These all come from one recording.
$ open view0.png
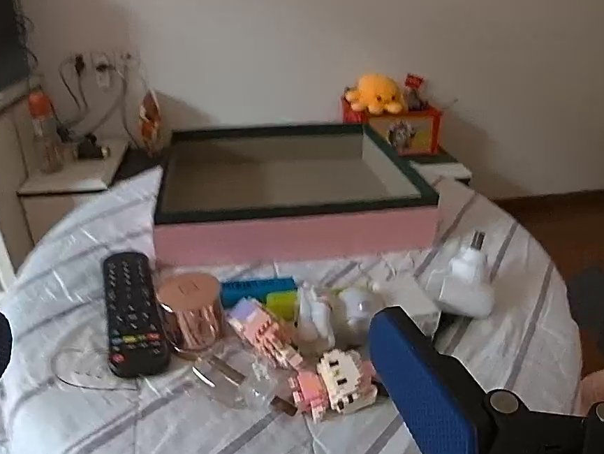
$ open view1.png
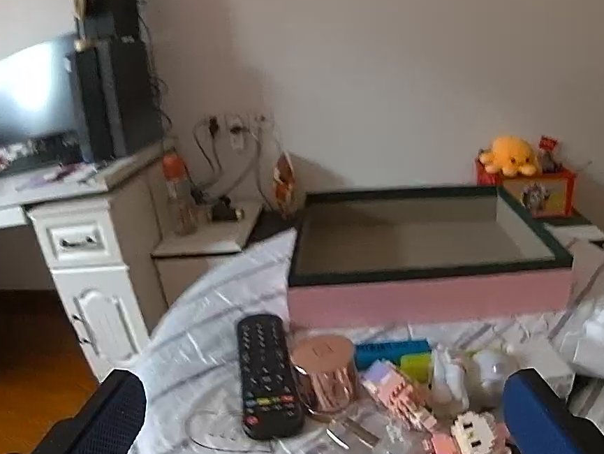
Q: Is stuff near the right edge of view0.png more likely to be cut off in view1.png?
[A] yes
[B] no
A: [A] yes
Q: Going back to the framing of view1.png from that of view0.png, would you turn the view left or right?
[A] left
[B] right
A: [A] left
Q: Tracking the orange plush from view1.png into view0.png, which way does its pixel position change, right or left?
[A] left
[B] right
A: [A] left
